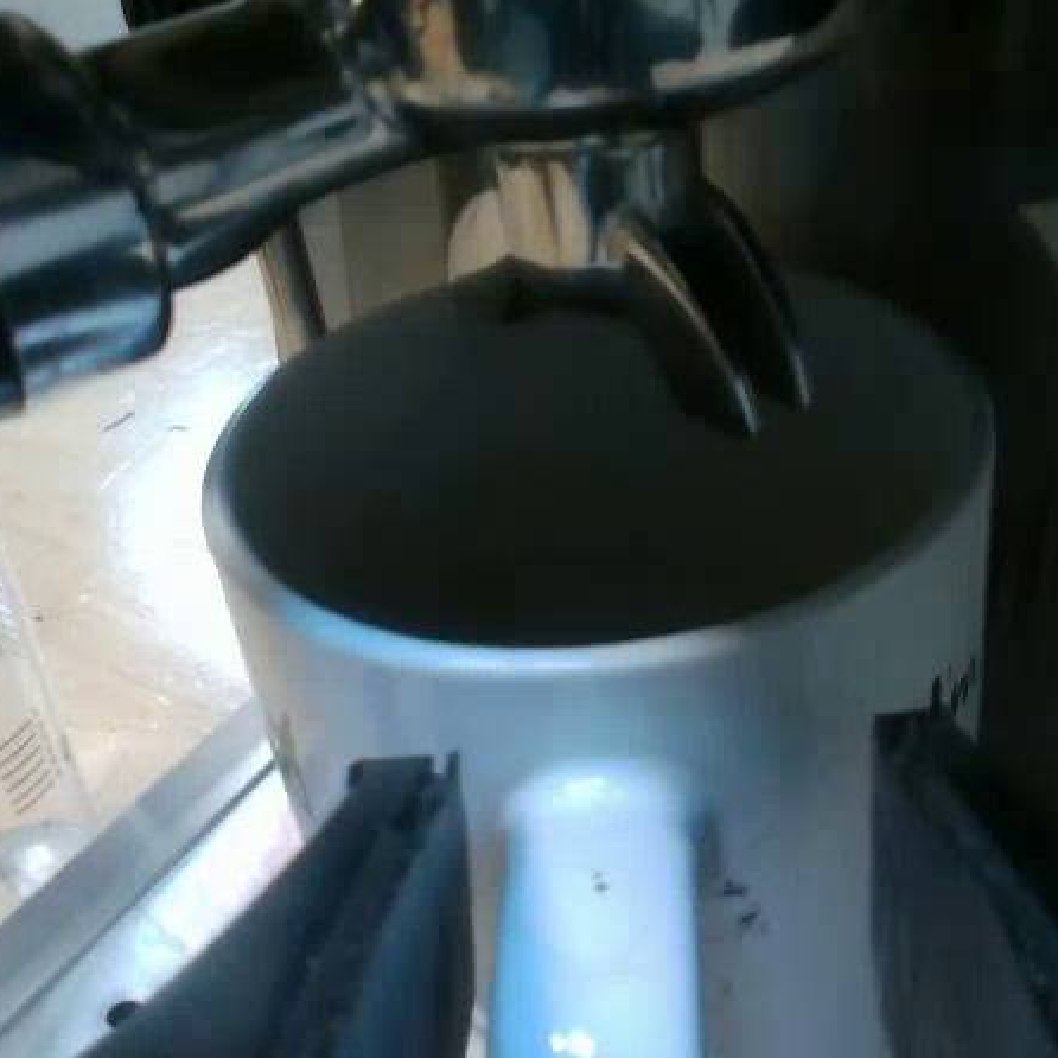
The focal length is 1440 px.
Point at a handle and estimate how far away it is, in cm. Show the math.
Position in the image: (594, 980)
Endpoints: (501, 909), (693, 909)
Size in the image = 693 - 501 = 192 px
Physical size ≈ 1.5 cm
Depth = focal length × physical size / size in the image = 1440 × 1.5 / 192 = 11.2 cm
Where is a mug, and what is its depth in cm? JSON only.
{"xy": [672, 779], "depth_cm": 12.6}
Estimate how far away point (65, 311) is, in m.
0.10
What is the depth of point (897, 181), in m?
0.17
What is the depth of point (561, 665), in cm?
12.1
